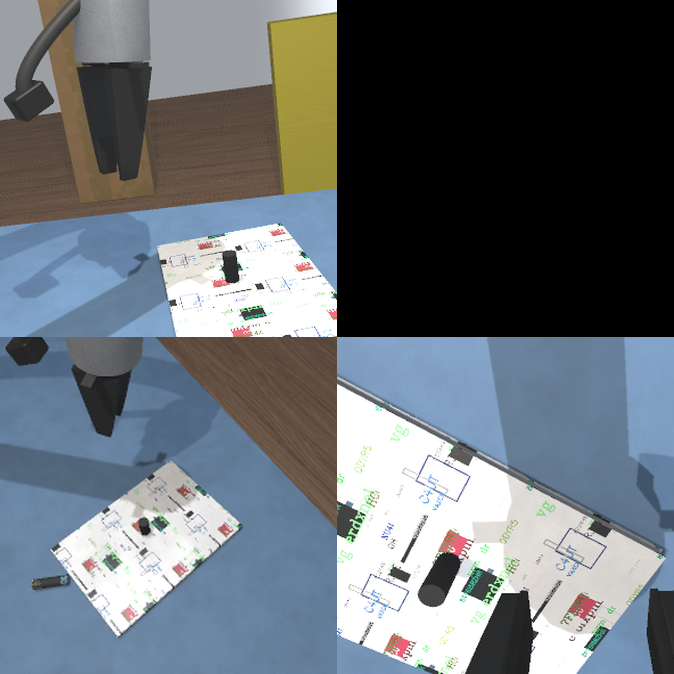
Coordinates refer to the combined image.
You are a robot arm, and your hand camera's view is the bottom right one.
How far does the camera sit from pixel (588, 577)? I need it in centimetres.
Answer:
25.2cm
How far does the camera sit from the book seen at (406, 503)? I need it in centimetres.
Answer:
24.8cm
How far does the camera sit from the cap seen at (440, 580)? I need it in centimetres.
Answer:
23.5cm
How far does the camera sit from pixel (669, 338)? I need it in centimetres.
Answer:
19.2cm
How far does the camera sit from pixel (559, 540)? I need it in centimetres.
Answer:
24.3cm
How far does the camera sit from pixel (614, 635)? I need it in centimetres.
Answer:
28.2cm
